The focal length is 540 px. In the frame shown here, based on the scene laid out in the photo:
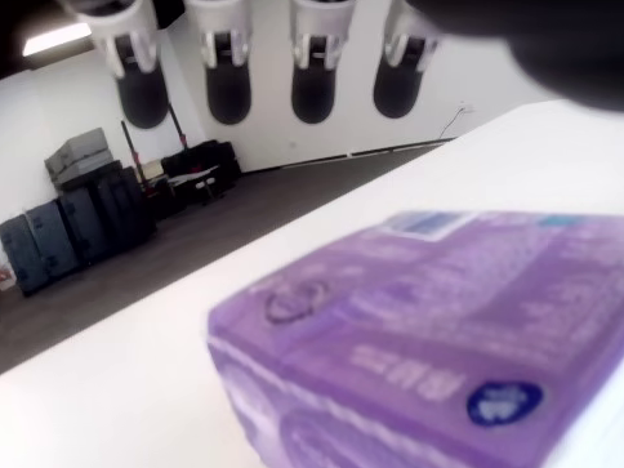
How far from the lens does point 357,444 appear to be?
0.100m

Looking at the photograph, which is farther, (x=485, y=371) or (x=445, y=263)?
(x=445, y=263)

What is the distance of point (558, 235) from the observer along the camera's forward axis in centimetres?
12.4

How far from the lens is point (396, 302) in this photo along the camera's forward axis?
0.394 ft

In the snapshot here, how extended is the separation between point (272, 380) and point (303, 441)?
0.057ft

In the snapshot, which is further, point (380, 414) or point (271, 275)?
point (271, 275)

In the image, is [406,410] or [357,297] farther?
[357,297]

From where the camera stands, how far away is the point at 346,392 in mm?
100

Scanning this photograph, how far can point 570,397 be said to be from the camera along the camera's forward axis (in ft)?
0.227

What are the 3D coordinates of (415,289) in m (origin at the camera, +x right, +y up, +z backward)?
(0.024, -0.013, -0.123)

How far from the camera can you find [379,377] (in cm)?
9.7

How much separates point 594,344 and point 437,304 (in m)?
0.040

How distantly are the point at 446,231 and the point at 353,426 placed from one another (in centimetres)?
7.5

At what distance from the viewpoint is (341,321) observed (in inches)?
4.81

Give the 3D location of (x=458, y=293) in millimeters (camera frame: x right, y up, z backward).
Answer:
(32, -13, -114)

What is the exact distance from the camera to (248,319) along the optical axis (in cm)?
14.5

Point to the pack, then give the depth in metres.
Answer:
[468, 364], 0.088 metres
